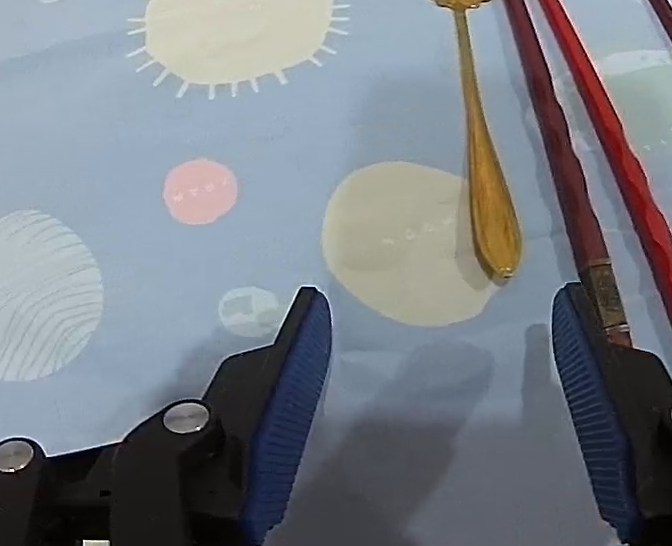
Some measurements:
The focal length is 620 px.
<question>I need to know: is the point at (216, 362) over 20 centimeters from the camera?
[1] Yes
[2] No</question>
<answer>2</answer>
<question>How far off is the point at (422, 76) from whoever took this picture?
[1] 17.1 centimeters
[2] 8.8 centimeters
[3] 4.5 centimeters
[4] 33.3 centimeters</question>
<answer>1</answer>
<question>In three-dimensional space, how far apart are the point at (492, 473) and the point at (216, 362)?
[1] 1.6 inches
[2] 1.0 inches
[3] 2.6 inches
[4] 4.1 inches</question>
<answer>3</answer>
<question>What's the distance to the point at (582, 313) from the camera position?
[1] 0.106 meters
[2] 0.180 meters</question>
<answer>1</answer>
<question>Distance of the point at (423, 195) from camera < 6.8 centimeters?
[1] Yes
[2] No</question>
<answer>2</answer>
